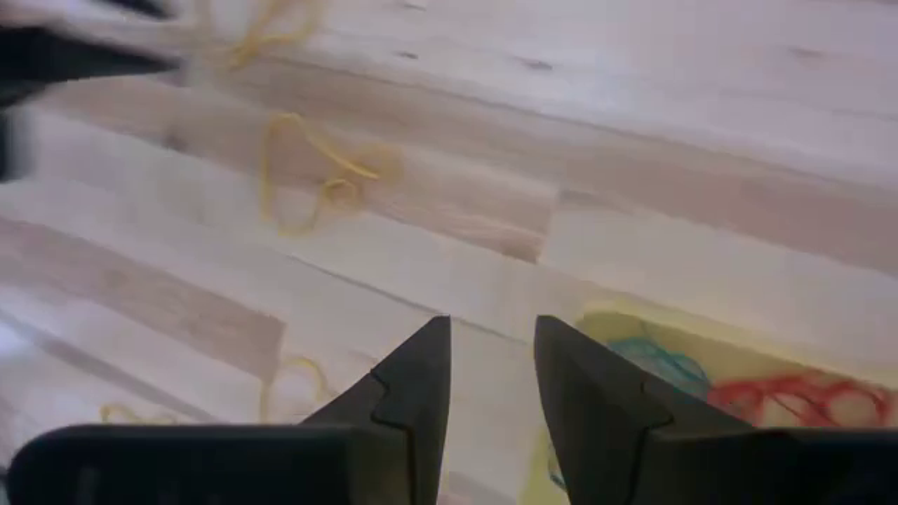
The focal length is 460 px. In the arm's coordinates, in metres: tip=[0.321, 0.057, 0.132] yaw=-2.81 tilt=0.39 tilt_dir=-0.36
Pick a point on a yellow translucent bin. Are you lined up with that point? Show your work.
Yellow translucent bin: pixel (740, 359)
Where the gripper would land: (552, 260)
Offset right in the picture ≈ 0.094 m
Offset up in the picture ≈ -0.047 m
Picture right, in the arm's axes = (cos(yaw), sin(yaw)) = (cos(-2.81), sin(-2.81)) = (-0.946, -0.326)
Picture up, in the arm's axes = (-sin(yaw), cos(yaw)) = (0.326, -0.946)
Move = offset right × picture right + offset up × picture up = 0.094 × (-0.946, -0.326) + (-0.047) × (0.326, -0.946) = (-0.104, 0.014) m
New position = tip + move = (0.321, 0.057) + (-0.104, 0.014) = (0.217, 0.071) m
Distance to move = √((-0.104)² + 0.014²) = 0.105 m
Lined up (within 0.02 m)? 0.105 ≥ 0.02, so no
